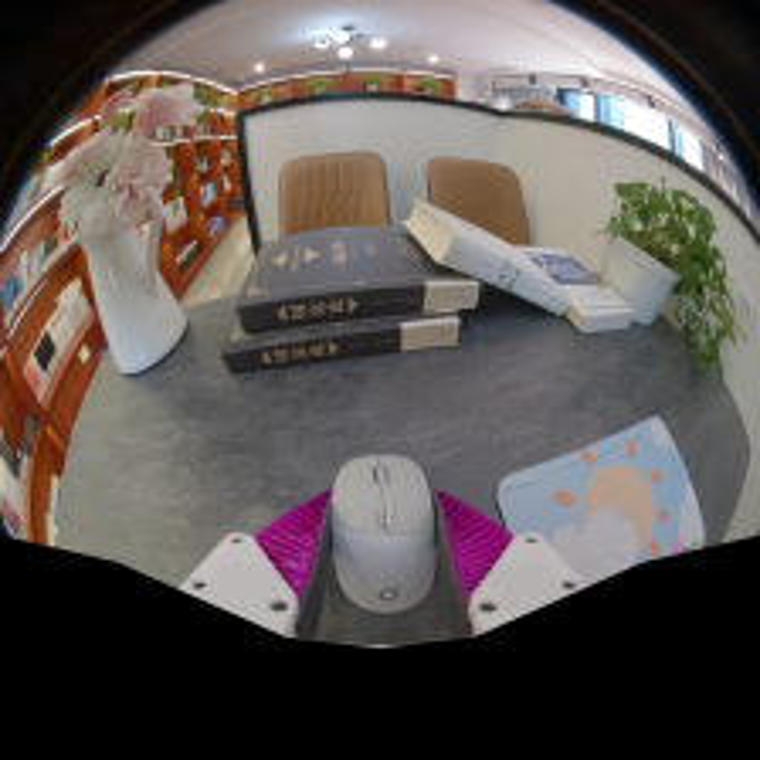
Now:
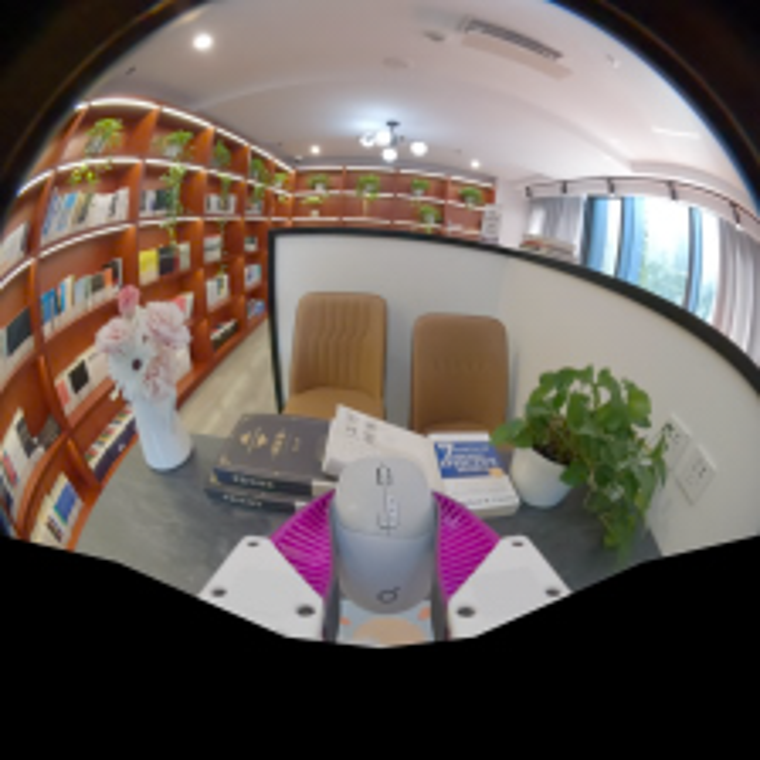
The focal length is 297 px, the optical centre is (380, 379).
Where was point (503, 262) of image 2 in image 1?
[498, 123]
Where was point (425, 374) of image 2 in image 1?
hidden
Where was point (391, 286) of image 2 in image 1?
[383, 145]
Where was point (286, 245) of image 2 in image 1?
[256, 124]
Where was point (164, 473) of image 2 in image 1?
[148, 372]
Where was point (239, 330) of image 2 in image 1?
[202, 249]
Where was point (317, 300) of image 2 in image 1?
[302, 165]
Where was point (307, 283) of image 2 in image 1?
[285, 155]
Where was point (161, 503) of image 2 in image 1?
[150, 420]
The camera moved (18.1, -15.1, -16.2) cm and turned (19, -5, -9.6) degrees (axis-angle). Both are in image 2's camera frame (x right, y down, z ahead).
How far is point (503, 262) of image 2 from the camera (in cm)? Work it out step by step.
Match in image 1: (498, 123)
Lens distortion: too large to triangulate
Estimated depth ≈ 127.9 cm
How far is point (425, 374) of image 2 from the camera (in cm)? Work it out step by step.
Match in image 1: hidden, so can't triangulate
Estimated depth ≈ 107.4 cm
